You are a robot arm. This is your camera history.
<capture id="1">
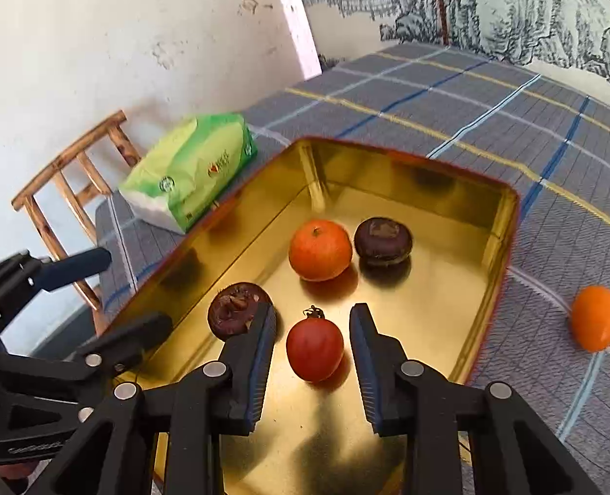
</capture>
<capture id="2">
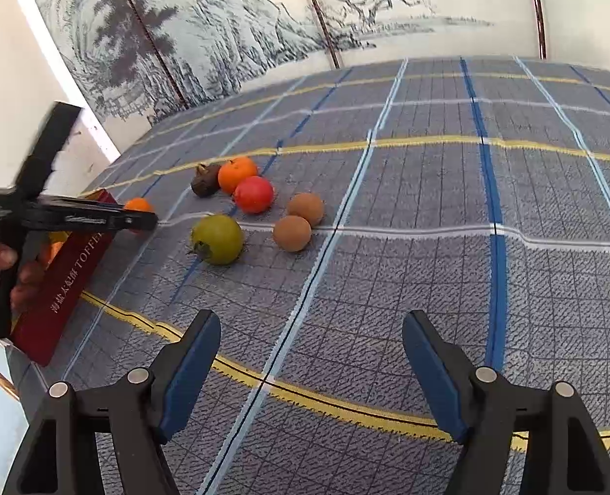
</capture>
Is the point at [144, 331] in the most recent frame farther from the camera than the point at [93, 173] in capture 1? Nope.
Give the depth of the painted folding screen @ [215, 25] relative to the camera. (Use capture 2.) Approximately 60 centimeters.
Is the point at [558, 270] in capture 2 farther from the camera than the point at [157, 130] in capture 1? Nope.
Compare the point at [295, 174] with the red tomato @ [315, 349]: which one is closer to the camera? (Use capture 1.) The red tomato @ [315, 349].
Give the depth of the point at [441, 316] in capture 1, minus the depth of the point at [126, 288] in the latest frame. -8 centimeters.
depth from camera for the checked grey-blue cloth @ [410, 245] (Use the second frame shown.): Approximately 17 centimeters.
